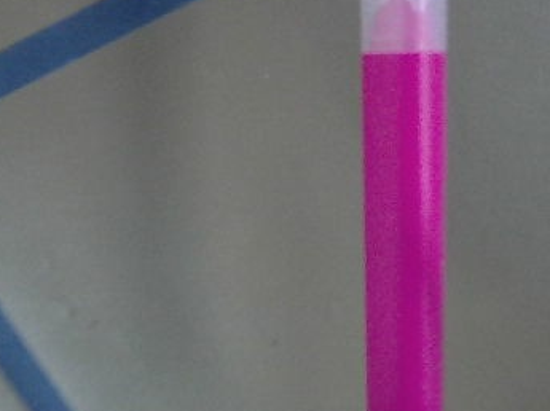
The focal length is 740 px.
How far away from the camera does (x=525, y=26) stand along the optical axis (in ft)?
0.640

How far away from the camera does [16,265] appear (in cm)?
20.4

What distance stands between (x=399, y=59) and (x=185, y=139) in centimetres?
8.6

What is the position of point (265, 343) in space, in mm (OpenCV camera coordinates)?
(-3, 39, 213)

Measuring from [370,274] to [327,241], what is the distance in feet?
0.225

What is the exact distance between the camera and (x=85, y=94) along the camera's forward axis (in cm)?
19.5

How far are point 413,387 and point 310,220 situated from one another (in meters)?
0.076

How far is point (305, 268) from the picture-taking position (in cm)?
20.8

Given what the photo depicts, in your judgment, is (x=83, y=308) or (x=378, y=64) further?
(x=83, y=308)

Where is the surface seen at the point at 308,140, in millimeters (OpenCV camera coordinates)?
(9, -17, 200)

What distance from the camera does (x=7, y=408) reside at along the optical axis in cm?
21.3

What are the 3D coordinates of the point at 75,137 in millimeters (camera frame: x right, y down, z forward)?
(-51, -17, 197)

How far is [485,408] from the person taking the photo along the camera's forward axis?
0.725ft

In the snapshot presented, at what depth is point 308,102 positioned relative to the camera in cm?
19.8

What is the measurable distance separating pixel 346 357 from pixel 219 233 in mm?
52

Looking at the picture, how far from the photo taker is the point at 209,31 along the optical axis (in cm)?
19.3

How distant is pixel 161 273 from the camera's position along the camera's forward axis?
0.207 metres

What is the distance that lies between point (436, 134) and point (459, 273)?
3.59 inches

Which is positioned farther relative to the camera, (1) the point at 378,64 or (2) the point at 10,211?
(2) the point at 10,211

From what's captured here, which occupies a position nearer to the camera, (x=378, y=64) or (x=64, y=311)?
(x=378, y=64)
